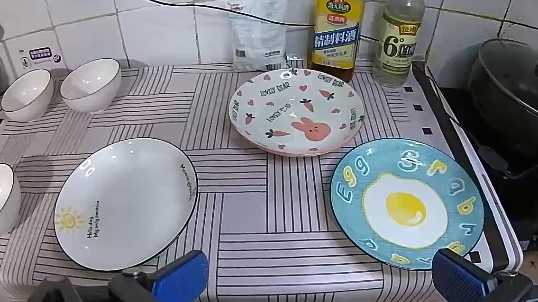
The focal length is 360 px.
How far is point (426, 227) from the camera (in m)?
0.423
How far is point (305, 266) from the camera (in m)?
0.386
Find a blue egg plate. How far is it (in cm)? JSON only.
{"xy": [408, 201], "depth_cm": 44.6}
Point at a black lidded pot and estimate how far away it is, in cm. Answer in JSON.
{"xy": [532, 93], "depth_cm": 50.3}
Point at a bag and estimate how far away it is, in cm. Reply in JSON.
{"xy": [257, 31], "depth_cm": 54.7}
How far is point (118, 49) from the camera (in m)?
0.575
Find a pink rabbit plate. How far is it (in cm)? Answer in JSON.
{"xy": [297, 112], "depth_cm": 54.0}
